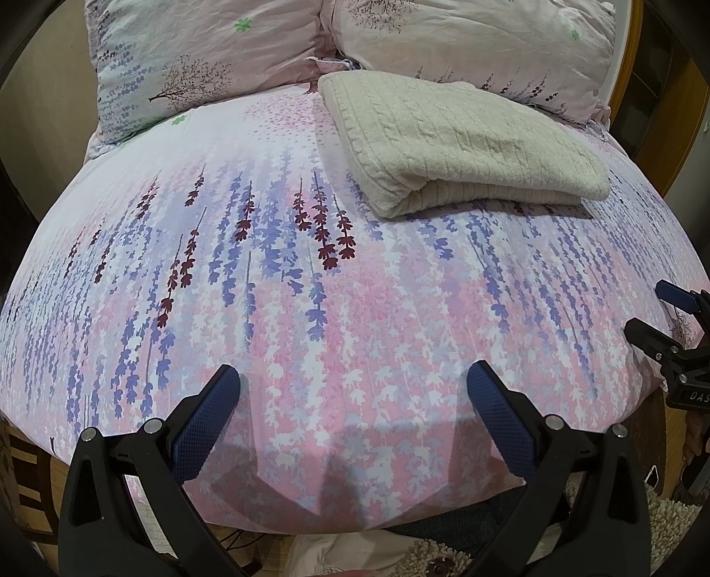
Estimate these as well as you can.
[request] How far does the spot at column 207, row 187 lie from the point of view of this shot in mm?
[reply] 184
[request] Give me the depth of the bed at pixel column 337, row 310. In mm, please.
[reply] 127
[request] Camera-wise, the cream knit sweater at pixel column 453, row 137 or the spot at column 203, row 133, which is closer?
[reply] cream knit sweater at pixel column 453, row 137
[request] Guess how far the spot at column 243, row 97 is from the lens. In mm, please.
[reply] 299
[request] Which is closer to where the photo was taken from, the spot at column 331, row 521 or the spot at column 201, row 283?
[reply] spot at column 331, row 521
